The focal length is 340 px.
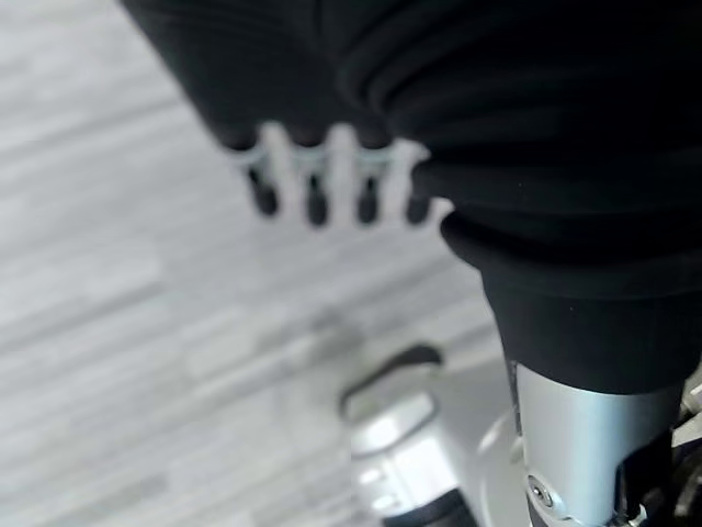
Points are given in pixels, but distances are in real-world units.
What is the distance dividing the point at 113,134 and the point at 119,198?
12.8 cm

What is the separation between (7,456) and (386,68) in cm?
72.6

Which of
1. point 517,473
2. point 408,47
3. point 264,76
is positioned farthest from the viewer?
point 517,473

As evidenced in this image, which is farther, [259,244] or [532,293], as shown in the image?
[259,244]

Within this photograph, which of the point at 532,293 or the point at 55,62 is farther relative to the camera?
the point at 55,62

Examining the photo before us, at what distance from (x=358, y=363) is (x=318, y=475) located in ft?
0.564

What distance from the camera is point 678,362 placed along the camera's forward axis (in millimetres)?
102

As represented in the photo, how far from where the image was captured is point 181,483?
498mm

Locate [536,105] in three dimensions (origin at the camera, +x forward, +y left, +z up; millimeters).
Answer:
(66, -34, 34)

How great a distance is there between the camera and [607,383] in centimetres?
9.4

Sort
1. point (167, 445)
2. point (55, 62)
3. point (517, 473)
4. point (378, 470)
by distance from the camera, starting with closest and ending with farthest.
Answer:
point (517, 473) → point (378, 470) → point (167, 445) → point (55, 62)

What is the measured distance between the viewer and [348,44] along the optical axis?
75 mm

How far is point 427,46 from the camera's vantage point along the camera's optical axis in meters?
0.068

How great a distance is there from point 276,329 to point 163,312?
0.182 m

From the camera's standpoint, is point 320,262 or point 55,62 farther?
point 55,62

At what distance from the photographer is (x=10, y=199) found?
1.908 feet

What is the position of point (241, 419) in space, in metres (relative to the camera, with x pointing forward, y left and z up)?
(0.522, 0.178, -0.207)

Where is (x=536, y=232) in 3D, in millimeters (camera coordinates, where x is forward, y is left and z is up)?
(80, -41, 12)

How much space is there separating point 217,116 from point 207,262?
508mm

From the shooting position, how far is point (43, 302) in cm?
54.5

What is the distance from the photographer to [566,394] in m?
0.102

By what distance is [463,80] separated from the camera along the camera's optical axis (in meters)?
0.068

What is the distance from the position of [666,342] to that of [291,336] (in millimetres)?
505
